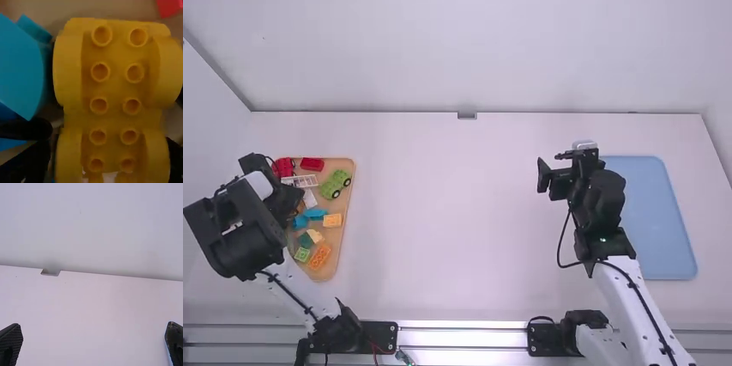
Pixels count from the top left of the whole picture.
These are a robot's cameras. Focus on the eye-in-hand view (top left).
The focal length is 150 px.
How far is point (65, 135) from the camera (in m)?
0.070
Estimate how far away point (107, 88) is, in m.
0.070
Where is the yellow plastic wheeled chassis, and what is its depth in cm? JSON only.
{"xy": [115, 89], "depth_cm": 7.0}
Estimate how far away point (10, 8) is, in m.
0.085
